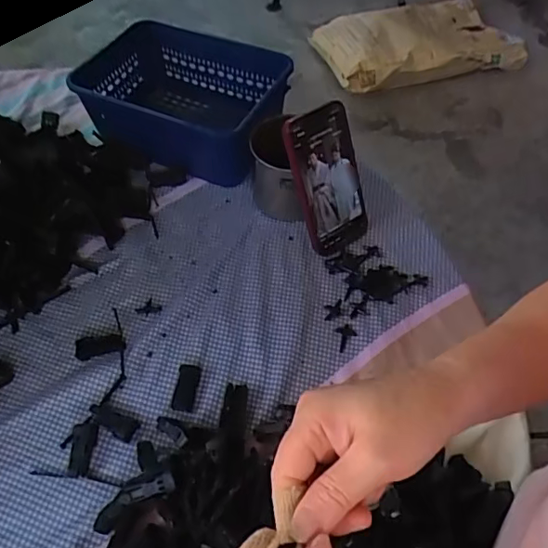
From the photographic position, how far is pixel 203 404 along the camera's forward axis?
1.676ft

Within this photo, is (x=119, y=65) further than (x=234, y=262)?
Yes

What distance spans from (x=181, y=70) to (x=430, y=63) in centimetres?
162.4

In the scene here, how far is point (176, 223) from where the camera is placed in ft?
2.144

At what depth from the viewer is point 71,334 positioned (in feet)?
1.826

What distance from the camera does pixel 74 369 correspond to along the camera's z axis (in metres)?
0.532

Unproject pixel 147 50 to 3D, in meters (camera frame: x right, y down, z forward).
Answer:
(-0.186, -0.328, 0.773)

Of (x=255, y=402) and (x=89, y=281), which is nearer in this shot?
(x=255, y=402)

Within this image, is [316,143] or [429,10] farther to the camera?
[429,10]

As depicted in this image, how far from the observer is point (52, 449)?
48.7 cm

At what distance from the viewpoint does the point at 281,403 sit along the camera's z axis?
1.678 feet

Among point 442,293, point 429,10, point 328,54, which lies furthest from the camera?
point 429,10

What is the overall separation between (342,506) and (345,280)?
36.5cm

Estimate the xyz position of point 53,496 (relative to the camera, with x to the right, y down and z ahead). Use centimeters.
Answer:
(-19.5, 19.6, 46.5)

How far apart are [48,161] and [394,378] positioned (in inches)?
18.33

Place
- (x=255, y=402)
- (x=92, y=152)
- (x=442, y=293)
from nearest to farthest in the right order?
(x=255, y=402), (x=442, y=293), (x=92, y=152)

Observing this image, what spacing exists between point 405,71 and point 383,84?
99 mm

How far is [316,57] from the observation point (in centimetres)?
224.1

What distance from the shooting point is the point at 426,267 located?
59.9 cm

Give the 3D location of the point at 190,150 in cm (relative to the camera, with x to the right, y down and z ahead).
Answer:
(-10.3, -15.2, 65.0)

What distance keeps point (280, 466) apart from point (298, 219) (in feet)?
1.366

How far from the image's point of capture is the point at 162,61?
2.582 ft

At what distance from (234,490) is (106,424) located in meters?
0.155
